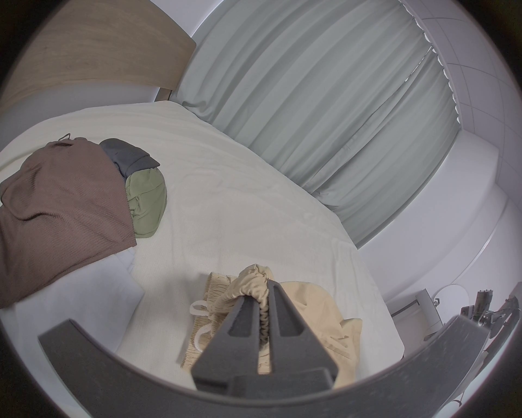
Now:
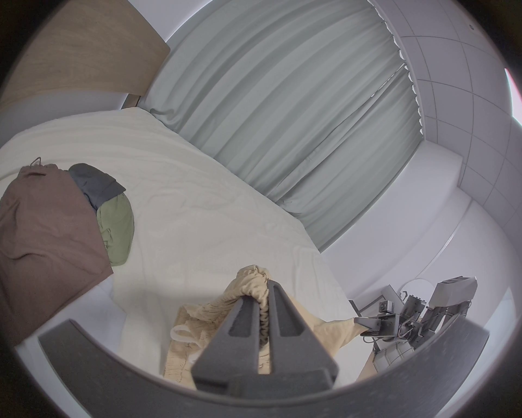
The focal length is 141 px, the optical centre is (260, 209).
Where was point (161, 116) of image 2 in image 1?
[193, 108]
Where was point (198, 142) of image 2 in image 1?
[232, 133]
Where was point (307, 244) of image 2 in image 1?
[345, 239]
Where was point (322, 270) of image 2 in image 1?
[360, 266]
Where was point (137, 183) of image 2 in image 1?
[172, 162]
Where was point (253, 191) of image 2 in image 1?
[288, 181]
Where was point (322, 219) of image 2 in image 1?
[359, 213]
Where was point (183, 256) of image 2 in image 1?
[218, 235]
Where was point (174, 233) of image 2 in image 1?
[209, 211]
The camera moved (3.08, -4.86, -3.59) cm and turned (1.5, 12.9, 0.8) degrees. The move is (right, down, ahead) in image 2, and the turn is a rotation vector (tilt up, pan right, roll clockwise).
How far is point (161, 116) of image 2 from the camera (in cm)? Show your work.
In image 1: (193, 108)
Lens distortion: too large to triangulate
Estimated depth: about 77.3 cm
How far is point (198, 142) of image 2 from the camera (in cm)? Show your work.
In image 1: (232, 133)
Lens distortion: too large to triangulate
Estimated depth: about 98.9 cm
